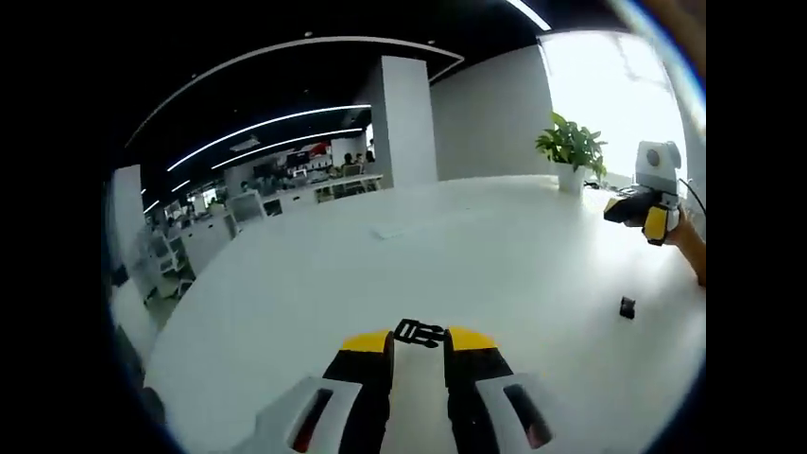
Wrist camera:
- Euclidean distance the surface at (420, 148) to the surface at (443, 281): 2.860 meters
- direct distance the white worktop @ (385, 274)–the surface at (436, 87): 3.987 meters
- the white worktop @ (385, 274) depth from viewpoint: 0.238 meters
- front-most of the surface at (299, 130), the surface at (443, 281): The surface at (443, 281)
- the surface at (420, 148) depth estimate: 2.730 meters
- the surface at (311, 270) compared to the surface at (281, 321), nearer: The surface at (281, 321)
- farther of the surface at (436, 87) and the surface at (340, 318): The surface at (436, 87)
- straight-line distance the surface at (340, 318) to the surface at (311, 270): 0.119 meters
